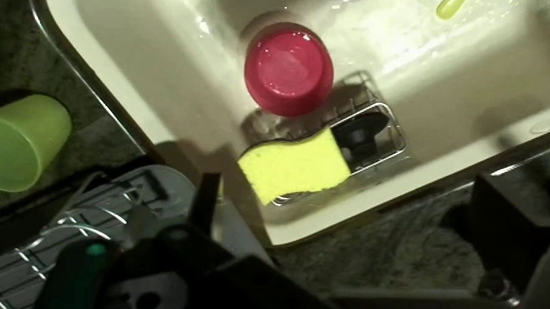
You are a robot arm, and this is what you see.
Prompt: Check which of the spot at column 290, row 244 and the spot at column 231, row 49 is farther from the camera.
Response: the spot at column 231, row 49

Prompt: camera to the spot at column 211, row 248 distance pls
Report lengths in cm.
Response: 11.0 cm

Prompt: As seen in the photo, which lies farther from the camera: the spot at column 147, row 152 or the spot at column 76, row 250?
Response: the spot at column 147, row 152

Prompt: Taking 73 cm as the threshold, is the spot at column 398, row 139 beyond it from the camera?
Response: no

Prompt: Distance of the spot at column 196, row 76 from camera < 160 cm?
Response: yes

